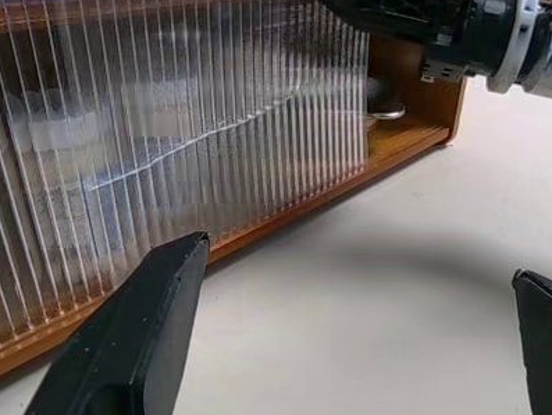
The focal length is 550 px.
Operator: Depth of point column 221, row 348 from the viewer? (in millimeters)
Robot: About 283 millimeters.
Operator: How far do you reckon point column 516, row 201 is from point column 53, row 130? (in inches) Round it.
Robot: About 14 inches.
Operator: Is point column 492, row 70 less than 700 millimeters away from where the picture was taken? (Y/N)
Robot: Y.
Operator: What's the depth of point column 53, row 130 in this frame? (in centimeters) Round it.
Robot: About 24 centimeters.
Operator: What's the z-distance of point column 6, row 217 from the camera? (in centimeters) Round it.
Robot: About 24 centimeters.
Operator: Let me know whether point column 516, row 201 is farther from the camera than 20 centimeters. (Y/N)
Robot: Y.
